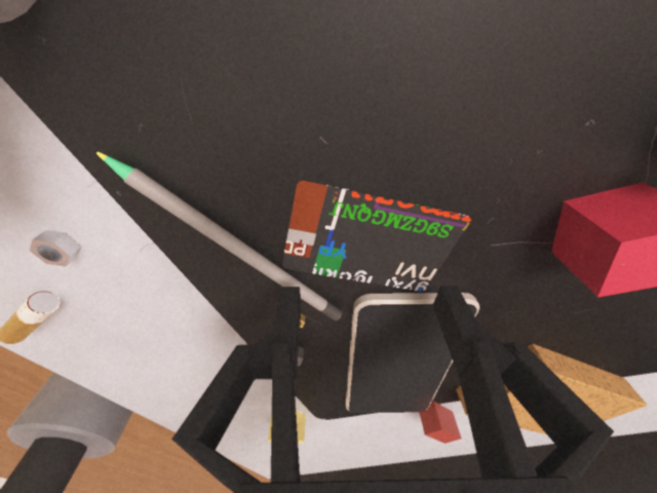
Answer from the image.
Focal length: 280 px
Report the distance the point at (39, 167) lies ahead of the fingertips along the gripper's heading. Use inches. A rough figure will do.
1 inch
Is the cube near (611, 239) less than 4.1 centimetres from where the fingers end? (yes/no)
no
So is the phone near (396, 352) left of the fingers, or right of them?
right
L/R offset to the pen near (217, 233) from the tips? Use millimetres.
left by 74 millimetres
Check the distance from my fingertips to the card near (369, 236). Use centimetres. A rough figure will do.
3 centimetres
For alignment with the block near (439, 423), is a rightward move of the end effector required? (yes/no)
yes
